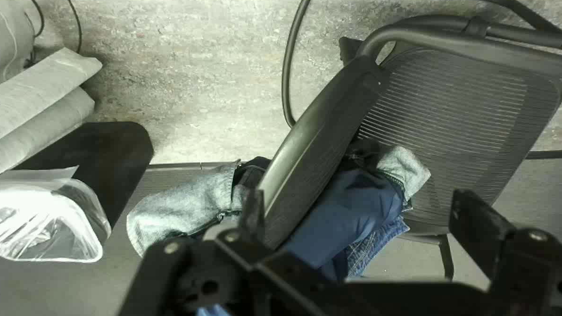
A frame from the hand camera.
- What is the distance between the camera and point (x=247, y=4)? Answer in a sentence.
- The camera sees point (x=247, y=4) at a depth of 1171 millimetres.
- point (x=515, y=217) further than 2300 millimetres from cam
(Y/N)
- N.
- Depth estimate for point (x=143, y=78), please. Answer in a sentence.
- Looking through the camera, point (x=143, y=78) is about 1369 millimetres away.
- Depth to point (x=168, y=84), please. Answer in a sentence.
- The photo places point (x=168, y=84) at a depth of 1376 millimetres.
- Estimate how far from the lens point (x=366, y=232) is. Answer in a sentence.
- The depth of point (x=366, y=232) is 497 millimetres.
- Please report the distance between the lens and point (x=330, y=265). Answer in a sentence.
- From the lens, point (x=330, y=265) is about 539 millimetres away.
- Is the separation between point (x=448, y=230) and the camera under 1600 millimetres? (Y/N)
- Y.
